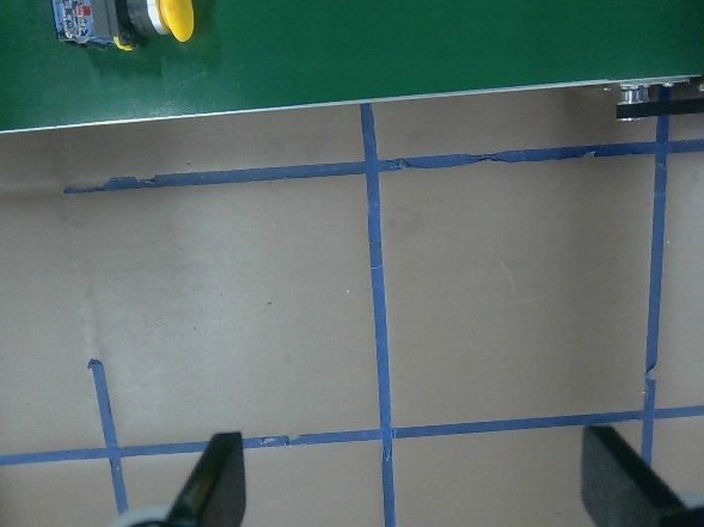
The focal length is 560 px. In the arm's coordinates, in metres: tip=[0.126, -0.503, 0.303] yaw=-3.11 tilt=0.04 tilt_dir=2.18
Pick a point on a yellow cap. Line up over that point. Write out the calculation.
Yellow cap: at (176, 6)
Where the gripper would land: (376, 257)
Gap right in the image ≈ -0.122 m
Gap up in the image ≈ 0.178 m
Image right, in the arm's axes = (cos(yaw), sin(yaw)) = (cos(-3.11), sin(-3.11)) = (-1.000, -0.032)
Image up, in the arm's axes = (-sin(yaw), cos(yaw)) = (0.032, -1.000)
Move = gap right * image right + gap up * image up = -0.122 * (-1.000, -0.032) + 0.178 * (0.032, -1.000) = (0.128, -0.174) m
Goal = tip + move = (0.126, -0.503) + (0.128, -0.174) = (0.254, -0.677) m
Length of the move = sqrt(0.128^2 + (-0.174)^2) = 0.216 m
Lined up before the move (within 0.02 m)? 0.216 >= 0.02, so no
